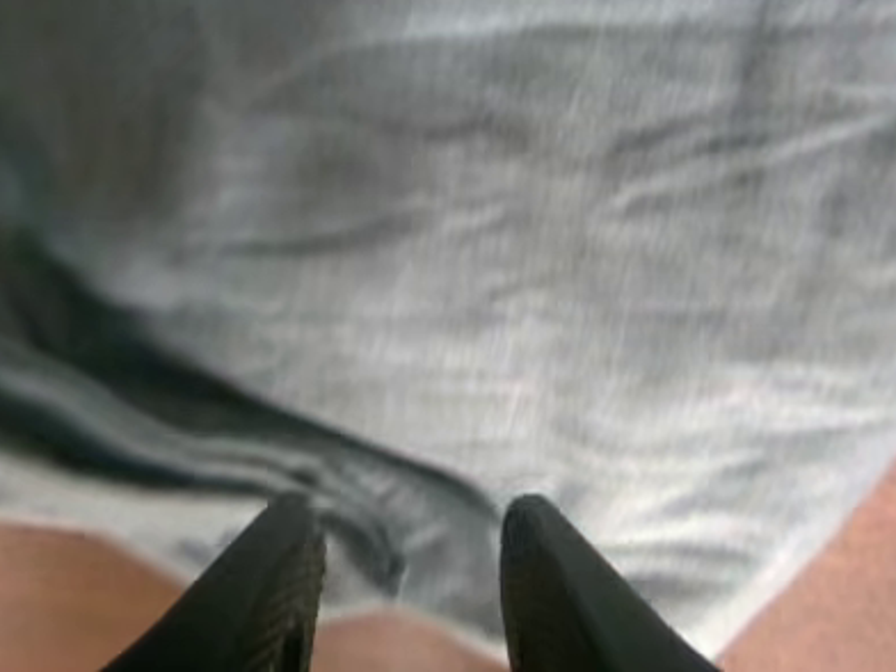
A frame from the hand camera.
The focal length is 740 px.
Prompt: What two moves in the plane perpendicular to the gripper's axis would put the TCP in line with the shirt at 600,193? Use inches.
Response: right: 1.4 in, up: 1.0 in

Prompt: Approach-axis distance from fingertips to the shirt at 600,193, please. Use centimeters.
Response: 5.6 cm

